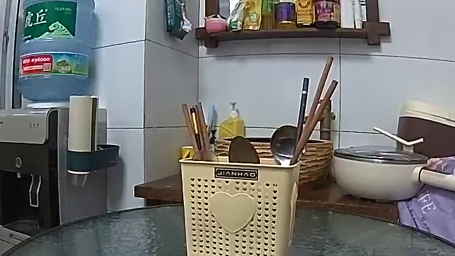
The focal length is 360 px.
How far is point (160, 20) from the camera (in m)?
1.20
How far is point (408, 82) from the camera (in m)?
1.17
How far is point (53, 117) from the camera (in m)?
1.00
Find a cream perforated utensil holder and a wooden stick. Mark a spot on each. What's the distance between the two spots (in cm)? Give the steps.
Cream perforated utensil holder: pixel (237, 207), depth ≈ 42.7 cm
Wooden stick: pixel (312, 120), depth ≈ 42.3 cm
Gap in the image plane ≈ 14.0 cm
Depth gap = 42.7 − 42.3 = 0.4 cm
Distance = √(gap in the image plane² + depth gap²) = √(14.0² + 0.4²) = 14.0 cm
